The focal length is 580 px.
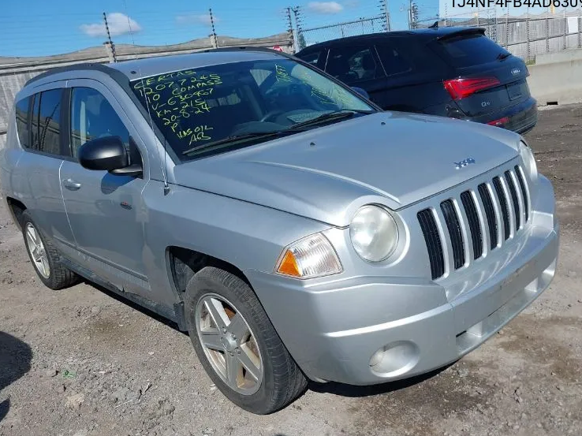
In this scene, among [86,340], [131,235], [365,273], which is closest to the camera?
[365,273]

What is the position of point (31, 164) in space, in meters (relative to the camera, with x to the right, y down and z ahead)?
(-2.12, -0.44, 4.74)

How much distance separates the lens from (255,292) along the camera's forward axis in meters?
2.70

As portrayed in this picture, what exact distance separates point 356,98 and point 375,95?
2516 millimetres

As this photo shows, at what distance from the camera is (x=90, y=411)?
345 centimetres

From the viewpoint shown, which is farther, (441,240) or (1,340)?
(1,340)

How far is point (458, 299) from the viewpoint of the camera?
262 cm

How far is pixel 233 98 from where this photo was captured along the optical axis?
148 inches

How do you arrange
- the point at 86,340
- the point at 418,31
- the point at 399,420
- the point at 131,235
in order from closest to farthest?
the point at 399,420 < the point at 131,235 < the point at 86,340 < the point at 418,31

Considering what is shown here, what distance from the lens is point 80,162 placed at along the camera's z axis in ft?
10.8

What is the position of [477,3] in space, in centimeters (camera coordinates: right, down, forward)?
(696, -800, 2176)

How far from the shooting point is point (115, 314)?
4799mm

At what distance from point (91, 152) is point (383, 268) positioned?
1762mm

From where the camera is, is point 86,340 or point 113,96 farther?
point 86,340

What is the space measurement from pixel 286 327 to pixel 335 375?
0.31 meters

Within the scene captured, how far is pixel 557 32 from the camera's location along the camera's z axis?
79.6 feet

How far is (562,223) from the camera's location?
17.3ft

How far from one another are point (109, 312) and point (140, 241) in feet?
5.64

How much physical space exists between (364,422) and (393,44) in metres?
5.00

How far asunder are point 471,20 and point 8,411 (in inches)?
766

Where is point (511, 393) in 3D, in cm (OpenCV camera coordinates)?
(115, 91, 301)

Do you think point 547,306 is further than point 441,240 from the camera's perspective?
Yes

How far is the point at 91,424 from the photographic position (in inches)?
131
